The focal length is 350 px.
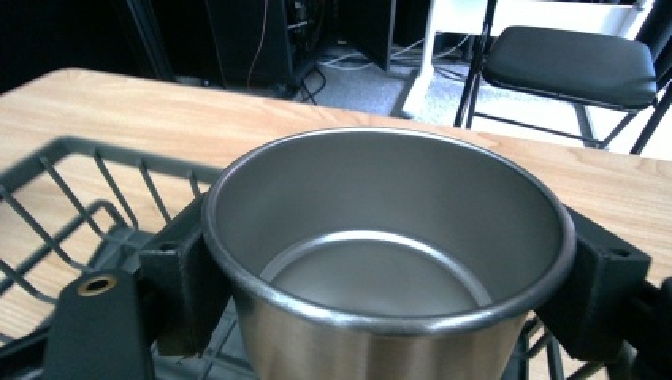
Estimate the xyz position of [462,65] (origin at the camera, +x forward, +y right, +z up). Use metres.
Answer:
(1.843, 0.679, 0.666)

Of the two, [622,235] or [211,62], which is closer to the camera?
[622,235]

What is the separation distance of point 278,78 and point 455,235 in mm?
1521

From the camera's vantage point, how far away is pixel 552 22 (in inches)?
53.09

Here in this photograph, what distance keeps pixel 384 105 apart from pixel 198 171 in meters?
1.503

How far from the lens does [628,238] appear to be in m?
0.240

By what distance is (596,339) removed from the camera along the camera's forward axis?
0.068m

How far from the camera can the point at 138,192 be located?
0.286 metres

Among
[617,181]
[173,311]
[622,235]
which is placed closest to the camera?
[173,311]

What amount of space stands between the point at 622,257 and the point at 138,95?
47.1 cm

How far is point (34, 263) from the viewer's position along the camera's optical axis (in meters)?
0.164

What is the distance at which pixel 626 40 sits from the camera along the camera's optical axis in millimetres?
918

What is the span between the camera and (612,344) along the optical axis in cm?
6.8

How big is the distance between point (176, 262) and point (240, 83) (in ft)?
5.169

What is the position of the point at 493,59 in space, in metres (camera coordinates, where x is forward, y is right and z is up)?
(0.863, 0.398, 0.329)

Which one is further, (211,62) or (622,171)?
(211,62)

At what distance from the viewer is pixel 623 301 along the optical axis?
0.216 feet

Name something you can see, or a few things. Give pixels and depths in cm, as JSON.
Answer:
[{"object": "steel cup", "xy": [389, 238], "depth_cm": 13.0}]
